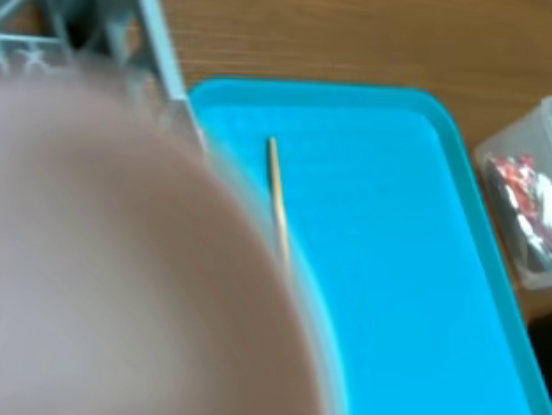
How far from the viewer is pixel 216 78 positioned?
1.345 feet

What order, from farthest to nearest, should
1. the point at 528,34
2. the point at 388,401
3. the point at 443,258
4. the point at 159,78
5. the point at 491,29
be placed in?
1. the point at 528,34
2. the point at 491,29
3. the point at 443,258
4. the point at 388,401
5. the point at 159,78

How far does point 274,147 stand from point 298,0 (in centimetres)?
15.5

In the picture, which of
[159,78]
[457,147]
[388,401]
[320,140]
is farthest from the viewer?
[457,147]

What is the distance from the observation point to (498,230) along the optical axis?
569mm

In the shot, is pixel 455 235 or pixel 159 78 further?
pixel 455 235

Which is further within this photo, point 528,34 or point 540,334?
point 528,34

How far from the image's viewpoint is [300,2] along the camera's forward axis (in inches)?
20.11

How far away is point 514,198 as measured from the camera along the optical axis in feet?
1.807

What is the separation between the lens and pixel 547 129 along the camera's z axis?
50.0cm

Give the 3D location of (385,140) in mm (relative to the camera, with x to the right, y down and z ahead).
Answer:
(98, -60, 508)

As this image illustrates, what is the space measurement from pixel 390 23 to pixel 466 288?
275 millimetres

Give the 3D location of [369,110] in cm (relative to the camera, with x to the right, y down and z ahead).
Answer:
(8.4, -8.6, 50.9)

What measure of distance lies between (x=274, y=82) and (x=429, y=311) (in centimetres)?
22.4

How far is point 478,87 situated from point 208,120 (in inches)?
14.35

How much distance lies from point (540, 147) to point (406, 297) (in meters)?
0.200

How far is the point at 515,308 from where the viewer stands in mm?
515

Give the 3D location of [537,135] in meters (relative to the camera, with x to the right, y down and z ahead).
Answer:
(0.245, -0.069, 0.514)

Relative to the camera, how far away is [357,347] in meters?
0.414

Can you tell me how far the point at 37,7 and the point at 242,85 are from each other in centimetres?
13.0

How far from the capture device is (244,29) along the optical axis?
1.518 ft

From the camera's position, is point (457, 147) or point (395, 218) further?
point (457, 147)

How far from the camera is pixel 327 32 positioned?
20.37 inches
